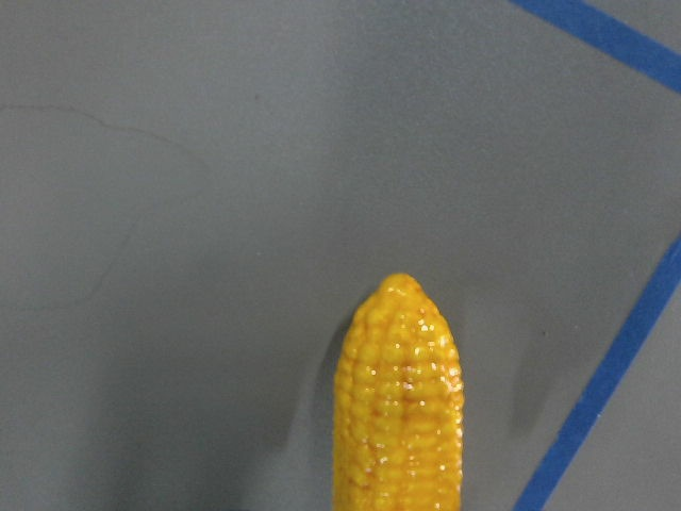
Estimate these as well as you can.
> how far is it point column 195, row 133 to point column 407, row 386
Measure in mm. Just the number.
99
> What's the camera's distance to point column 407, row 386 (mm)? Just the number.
134
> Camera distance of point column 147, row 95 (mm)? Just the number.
150
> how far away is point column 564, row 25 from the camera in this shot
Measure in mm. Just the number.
149
